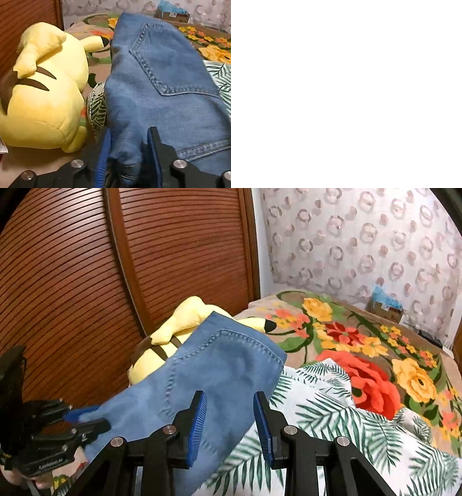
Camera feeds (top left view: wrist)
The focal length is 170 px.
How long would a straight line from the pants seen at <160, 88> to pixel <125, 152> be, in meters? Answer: 0.090 meters
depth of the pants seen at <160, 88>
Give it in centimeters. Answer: 17.7 centimeters
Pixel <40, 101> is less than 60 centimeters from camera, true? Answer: Yes
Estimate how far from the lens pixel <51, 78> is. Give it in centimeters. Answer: 37.2 centimeters
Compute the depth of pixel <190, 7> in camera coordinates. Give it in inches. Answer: 63.8 inches
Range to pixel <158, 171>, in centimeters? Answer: 7.5 centimeters
